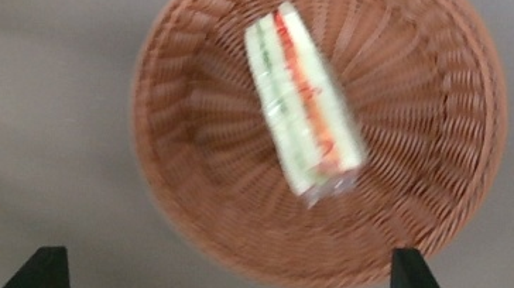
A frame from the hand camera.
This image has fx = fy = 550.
will need to grip the sandwich, how wide is it
[m]

0.055 m

I'd like to know which is nearer the camera: the basket or the sandwich.

the sandwich

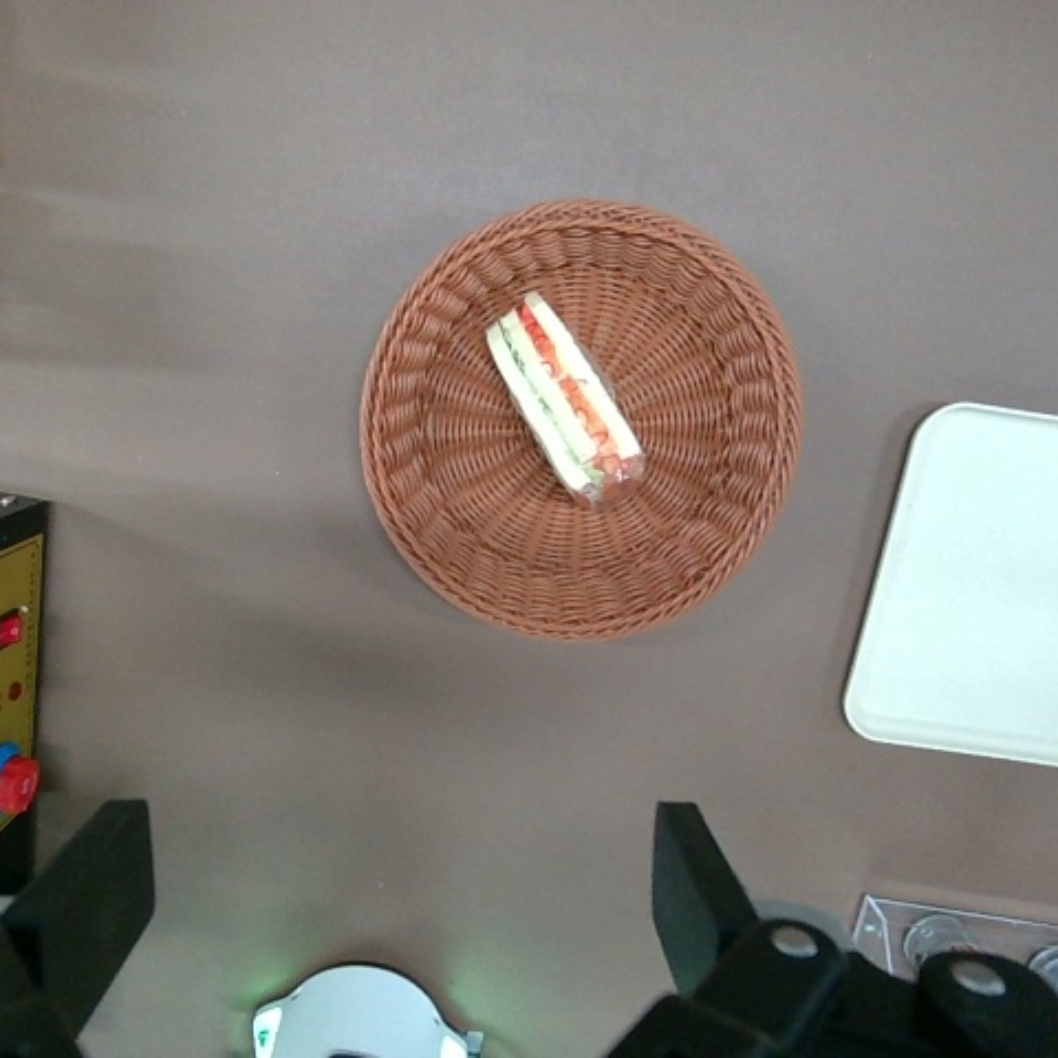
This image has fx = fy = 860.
will need to grip the round reddish-brown basket, how wide is it
[m]

0.293 m

I'd like to know which is nearer the camera: the sandwich or the cream tray.

the sandwich

